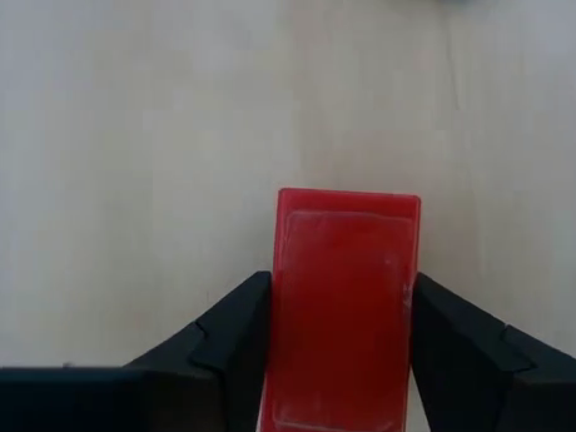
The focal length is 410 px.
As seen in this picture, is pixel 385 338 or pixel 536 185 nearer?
pixel 385 338

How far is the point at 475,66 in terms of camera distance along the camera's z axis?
11.8 cm

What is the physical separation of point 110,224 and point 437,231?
0.096 meters

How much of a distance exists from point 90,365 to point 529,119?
149 mm

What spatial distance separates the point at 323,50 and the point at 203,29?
3.8 centimetres

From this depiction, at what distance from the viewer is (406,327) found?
0.293 ft

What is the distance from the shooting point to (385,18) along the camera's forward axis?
0.121m

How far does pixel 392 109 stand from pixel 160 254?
0.264 ft

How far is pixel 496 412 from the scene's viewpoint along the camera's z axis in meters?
0.061

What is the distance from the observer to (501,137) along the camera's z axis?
11.5 centimetres

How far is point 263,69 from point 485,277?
0.291 ft

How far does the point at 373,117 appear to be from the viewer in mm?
119

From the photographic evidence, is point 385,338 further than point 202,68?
No

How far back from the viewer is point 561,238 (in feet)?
0.368

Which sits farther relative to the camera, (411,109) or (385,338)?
(411,109)

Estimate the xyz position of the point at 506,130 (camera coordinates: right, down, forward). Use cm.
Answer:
(6.3, -2.5, 11.5)

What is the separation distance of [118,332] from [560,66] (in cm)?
15.1

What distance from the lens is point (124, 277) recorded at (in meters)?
0.121

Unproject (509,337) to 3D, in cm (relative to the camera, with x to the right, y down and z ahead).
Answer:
(3.8, 2.1, 6.8)

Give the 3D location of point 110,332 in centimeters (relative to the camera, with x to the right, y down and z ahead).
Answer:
(-5.2, 3.4, 12.0)

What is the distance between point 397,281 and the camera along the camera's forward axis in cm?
9.0
